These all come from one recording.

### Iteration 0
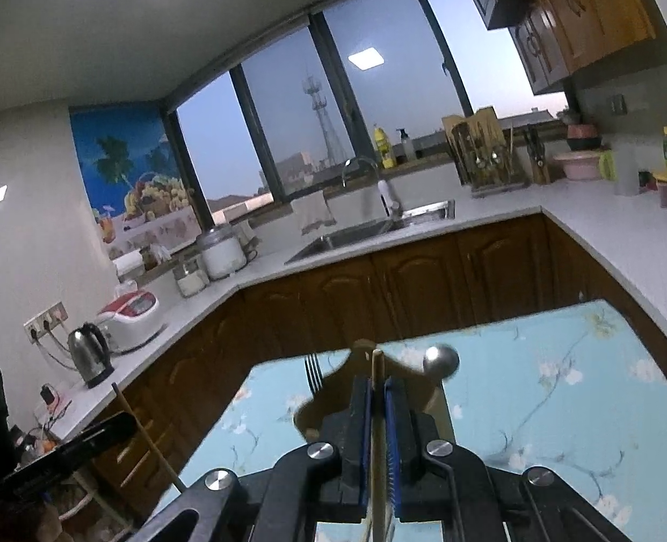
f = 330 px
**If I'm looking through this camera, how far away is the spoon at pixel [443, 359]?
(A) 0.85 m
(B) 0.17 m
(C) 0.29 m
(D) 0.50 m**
C

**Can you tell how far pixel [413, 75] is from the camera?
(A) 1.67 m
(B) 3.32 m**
A


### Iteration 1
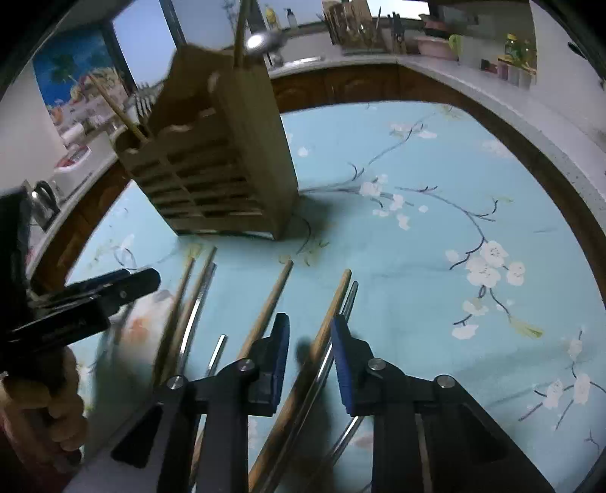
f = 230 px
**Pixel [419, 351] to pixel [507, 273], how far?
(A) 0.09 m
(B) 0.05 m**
A

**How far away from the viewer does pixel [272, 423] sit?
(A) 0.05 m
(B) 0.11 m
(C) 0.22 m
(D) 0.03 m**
B


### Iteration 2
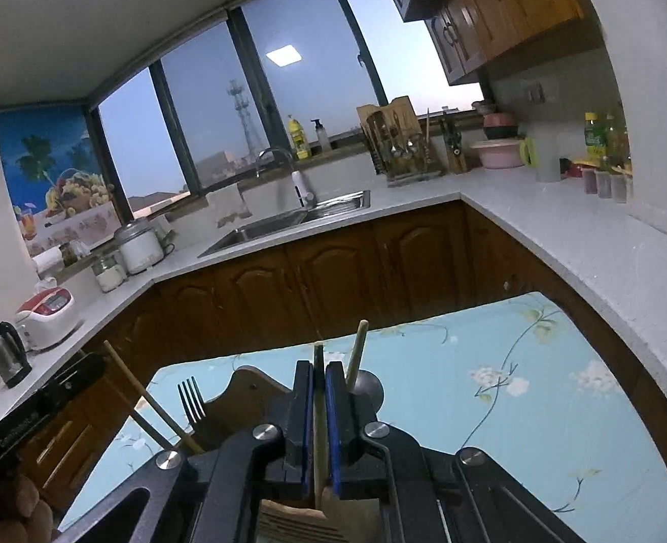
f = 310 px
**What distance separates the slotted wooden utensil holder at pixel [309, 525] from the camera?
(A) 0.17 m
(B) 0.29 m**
A

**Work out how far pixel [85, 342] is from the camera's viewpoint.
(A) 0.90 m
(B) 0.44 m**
A

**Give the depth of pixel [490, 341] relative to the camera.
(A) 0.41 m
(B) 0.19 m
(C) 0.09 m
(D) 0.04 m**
A

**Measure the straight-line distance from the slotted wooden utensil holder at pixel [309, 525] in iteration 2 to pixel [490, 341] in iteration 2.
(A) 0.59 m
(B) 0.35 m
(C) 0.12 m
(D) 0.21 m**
B


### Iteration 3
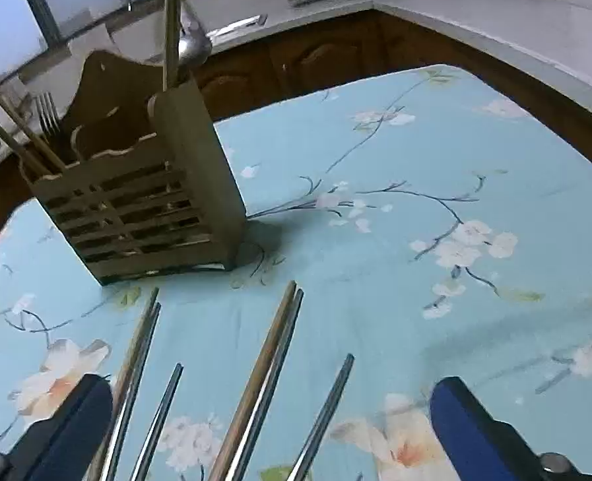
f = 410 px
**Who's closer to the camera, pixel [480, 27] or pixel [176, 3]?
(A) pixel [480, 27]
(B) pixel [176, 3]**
B

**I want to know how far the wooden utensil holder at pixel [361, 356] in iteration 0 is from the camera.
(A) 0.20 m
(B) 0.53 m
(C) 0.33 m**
C

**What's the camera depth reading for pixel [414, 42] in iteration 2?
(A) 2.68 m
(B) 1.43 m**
B


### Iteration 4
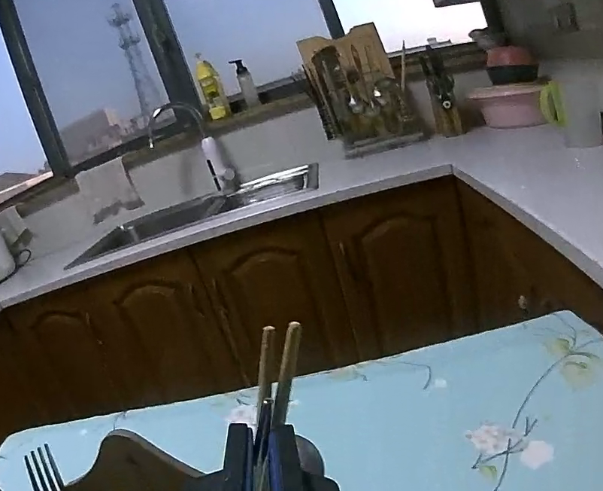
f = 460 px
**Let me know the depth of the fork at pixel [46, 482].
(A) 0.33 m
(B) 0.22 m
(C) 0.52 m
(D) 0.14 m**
B

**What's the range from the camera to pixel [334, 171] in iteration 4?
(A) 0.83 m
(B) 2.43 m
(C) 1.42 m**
C

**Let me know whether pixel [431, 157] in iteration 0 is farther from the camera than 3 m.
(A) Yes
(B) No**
B

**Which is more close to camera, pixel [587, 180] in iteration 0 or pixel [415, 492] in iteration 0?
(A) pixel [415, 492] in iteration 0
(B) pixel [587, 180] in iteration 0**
A

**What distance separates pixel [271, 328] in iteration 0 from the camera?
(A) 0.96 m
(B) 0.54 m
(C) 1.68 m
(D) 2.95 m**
C

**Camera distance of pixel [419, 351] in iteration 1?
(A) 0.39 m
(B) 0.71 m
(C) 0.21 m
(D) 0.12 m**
D

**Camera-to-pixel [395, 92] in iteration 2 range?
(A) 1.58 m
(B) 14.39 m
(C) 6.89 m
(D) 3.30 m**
A

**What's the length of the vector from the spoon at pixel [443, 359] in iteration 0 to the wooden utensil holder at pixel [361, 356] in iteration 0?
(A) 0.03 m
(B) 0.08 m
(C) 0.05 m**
B

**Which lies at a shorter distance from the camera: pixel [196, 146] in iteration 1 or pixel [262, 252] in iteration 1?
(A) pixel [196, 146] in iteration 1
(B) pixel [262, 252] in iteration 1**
A

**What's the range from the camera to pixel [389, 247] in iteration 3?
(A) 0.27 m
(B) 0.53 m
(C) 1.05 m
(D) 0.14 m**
A

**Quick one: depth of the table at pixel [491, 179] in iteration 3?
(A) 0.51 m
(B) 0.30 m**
B

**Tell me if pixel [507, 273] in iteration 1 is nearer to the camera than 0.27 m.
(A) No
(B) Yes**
B

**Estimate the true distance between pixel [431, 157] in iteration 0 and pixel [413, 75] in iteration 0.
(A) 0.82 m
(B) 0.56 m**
B

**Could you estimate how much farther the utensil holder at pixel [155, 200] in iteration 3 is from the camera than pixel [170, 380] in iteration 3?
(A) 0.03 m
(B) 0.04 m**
B

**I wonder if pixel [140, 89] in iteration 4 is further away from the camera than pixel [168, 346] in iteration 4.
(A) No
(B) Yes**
B

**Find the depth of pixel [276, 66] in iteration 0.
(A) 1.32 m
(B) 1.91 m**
B

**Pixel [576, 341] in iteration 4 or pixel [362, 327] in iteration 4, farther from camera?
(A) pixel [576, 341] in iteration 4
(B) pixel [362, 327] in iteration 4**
B

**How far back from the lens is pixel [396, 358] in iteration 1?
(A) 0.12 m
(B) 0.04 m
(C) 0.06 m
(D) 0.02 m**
A

